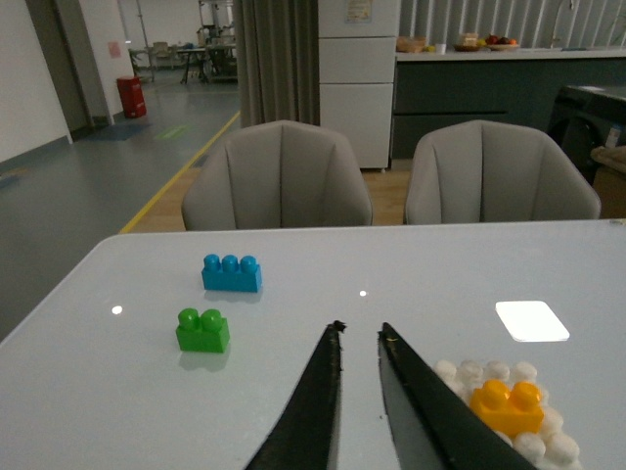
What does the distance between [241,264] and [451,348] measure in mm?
348

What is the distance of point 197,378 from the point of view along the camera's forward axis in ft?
1.66

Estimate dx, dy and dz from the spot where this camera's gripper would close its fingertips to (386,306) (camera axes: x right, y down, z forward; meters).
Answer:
(0.110, 0.085, 0.526)

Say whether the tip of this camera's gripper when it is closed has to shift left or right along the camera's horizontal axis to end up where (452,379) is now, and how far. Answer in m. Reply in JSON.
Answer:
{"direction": "right", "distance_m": 0.155}

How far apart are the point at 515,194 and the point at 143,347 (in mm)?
941

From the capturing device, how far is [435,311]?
61.2 centimetres

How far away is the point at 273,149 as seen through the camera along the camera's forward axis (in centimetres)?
104.4

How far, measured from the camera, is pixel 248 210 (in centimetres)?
106.3

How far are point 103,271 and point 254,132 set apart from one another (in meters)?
0.52

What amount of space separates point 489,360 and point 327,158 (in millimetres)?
652

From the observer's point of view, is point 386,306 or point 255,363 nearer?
point 255,363

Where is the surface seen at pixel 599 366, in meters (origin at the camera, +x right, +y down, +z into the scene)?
(0.372, 0.164, 0.503)

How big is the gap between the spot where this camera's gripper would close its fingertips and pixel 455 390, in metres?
0.40

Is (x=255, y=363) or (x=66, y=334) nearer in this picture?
(x=255, y=363)

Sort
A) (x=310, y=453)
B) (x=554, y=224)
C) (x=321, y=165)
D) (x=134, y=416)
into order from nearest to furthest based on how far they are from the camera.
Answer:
(x=310, y=453), (x=134, y=416), (x=554, y=224), (x=321, y=165)

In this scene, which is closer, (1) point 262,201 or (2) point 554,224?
(2) point 554,224

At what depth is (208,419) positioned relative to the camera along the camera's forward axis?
0.45 meters

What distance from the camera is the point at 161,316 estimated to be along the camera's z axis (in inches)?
24.30

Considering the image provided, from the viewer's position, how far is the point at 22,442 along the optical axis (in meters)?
0.44

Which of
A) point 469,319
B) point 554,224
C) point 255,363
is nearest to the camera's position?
point 255,363

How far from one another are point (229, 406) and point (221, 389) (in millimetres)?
30

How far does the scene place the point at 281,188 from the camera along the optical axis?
3.502ft

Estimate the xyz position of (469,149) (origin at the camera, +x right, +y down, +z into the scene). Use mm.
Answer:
(411, -239, 1019)

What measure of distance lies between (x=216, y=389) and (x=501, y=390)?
12.98 inches

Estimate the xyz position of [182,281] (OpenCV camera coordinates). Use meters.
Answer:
(-0.235, 0.073, 0.702)

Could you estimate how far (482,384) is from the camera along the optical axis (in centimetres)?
45.0

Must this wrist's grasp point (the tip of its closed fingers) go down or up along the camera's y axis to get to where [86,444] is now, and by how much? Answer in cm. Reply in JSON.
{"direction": "down", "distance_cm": 20.7}
